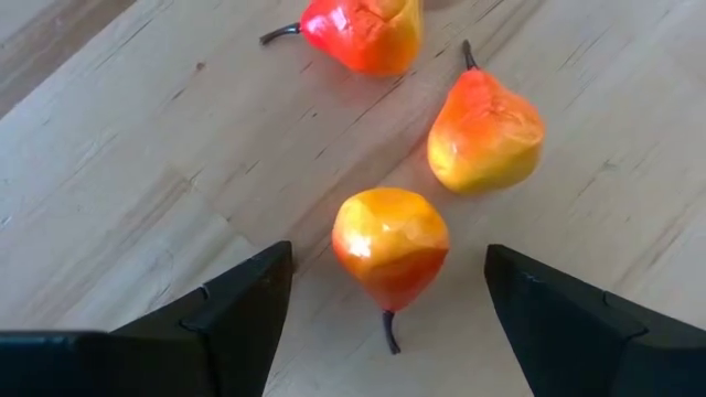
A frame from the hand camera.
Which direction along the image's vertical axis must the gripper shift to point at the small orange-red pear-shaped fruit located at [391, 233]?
up

